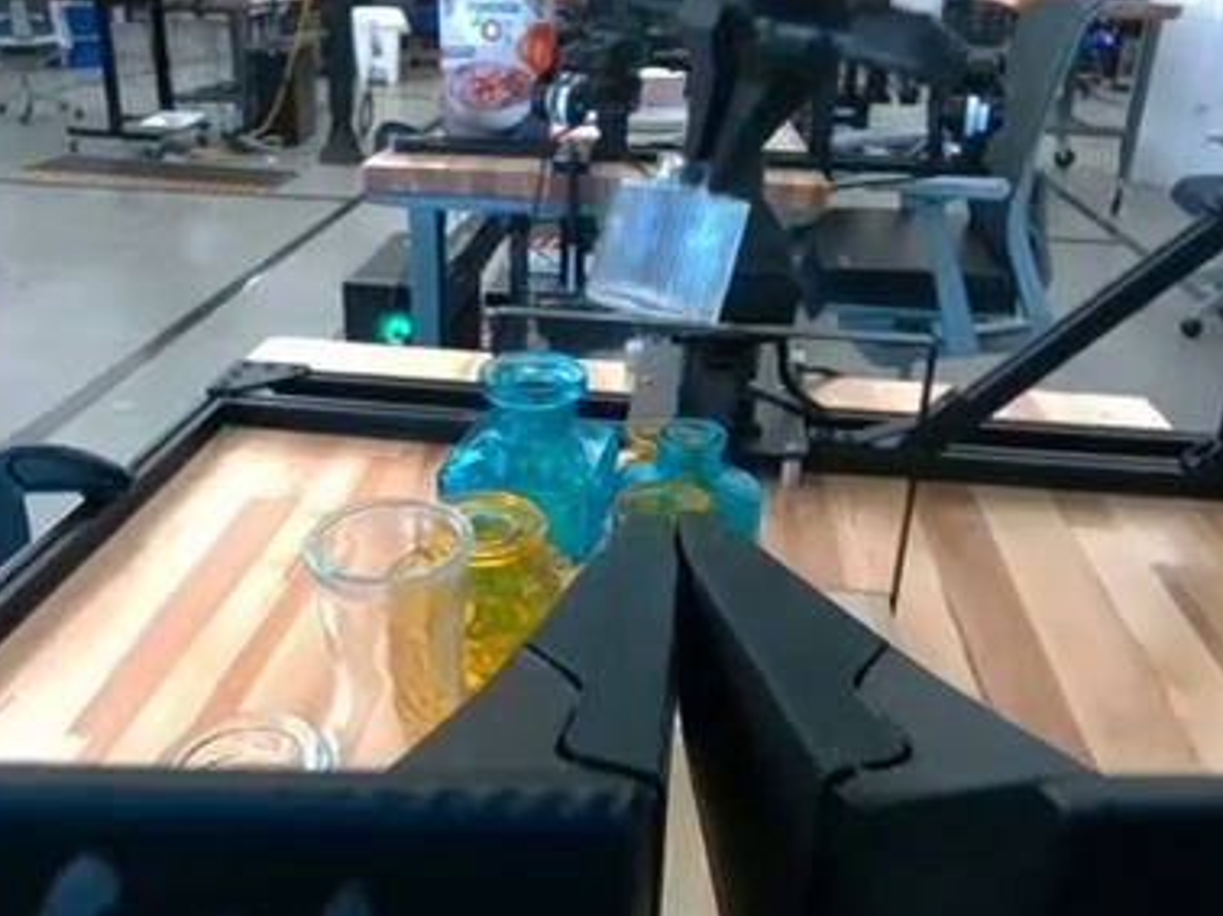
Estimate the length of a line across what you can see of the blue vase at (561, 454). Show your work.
Physical size ≈ 6.0 cm
Edges: (481, 421), (612, 476)
Size in pixels = √((612 - 481)² + (476 - 421)²) = 142 px
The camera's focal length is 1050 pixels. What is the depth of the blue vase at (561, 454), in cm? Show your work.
Depth = focal length × physical size / size in pixels = 1050 × 6.0 / 142 = 44.4 cm
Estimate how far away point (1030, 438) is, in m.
0.762
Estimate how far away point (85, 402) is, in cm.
290.5
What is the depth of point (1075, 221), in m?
4.532
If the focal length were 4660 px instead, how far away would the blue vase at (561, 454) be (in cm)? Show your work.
Depth = focal length × physical size / size in pixels = 4660 × 6.0 / 142 = 196.9 cm
